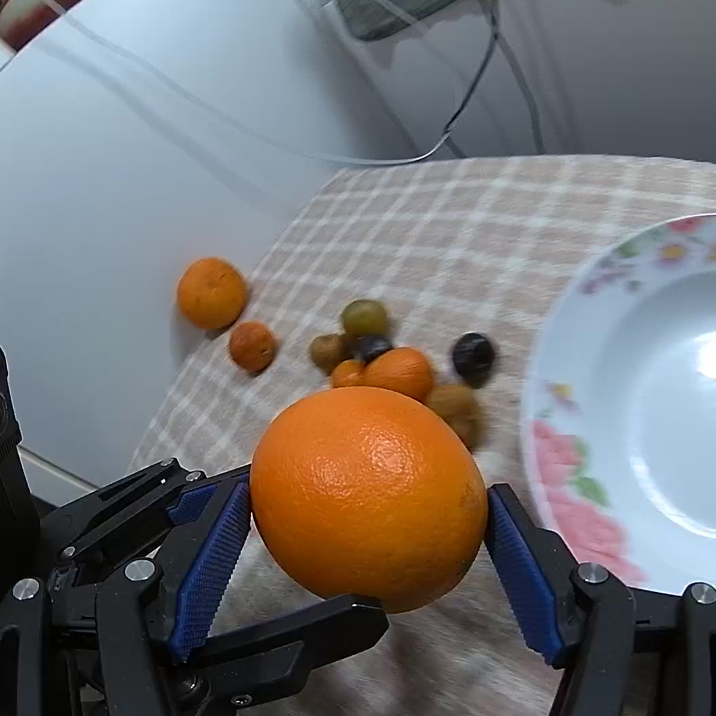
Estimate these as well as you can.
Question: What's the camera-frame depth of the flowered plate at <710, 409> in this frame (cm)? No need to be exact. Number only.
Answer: 13

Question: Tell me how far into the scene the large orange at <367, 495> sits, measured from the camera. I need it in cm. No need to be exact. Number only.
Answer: 9

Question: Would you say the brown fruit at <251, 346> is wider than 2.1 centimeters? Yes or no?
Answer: yes

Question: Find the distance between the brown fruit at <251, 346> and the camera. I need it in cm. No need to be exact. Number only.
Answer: 31

